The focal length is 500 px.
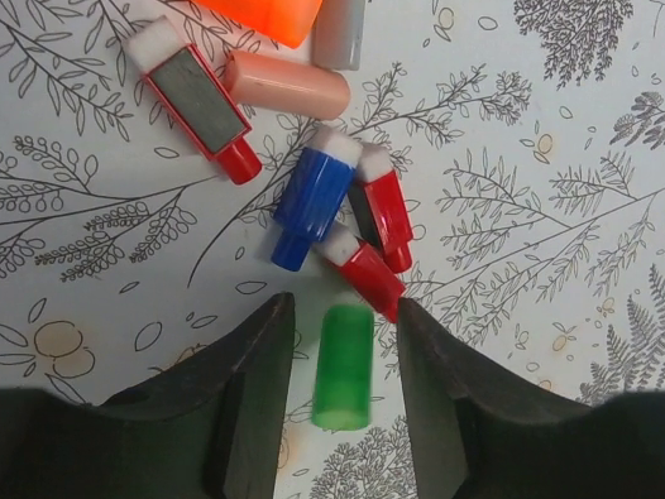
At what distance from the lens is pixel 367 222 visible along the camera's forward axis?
0.483 ft

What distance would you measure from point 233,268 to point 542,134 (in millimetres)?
121

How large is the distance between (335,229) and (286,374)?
0.04 m

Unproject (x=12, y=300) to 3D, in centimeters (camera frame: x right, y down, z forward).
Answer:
(-7.6, 1.2, 11.9)

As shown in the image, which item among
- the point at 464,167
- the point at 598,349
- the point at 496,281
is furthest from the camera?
the point at 598,349

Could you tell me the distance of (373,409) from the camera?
0.18 metres

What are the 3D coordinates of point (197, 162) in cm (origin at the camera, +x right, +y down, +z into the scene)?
(-3.4, -2.2, 12.8)

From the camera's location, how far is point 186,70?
0.356 feet

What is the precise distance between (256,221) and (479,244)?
0.284 ft

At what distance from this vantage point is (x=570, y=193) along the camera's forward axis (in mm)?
196

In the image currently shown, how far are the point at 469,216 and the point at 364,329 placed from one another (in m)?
0.06

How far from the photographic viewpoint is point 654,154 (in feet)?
0.70

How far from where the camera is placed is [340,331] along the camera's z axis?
0.15 metres

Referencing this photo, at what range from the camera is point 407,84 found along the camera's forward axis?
0.483ft

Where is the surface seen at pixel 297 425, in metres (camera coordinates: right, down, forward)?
(-0.012, 0.060, 0.169)

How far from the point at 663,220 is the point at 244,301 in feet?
0.68

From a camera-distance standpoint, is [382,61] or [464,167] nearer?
[382,61]

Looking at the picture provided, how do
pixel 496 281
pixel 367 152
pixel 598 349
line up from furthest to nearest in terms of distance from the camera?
pixel 598 349 > pixel 496 281 > pixel 367 152

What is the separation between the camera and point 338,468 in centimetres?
18.5

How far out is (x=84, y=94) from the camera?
0.367ft

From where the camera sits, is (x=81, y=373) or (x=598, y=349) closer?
(x=81, y=373)

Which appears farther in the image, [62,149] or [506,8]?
[506,8]

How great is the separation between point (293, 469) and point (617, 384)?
0.19 meters
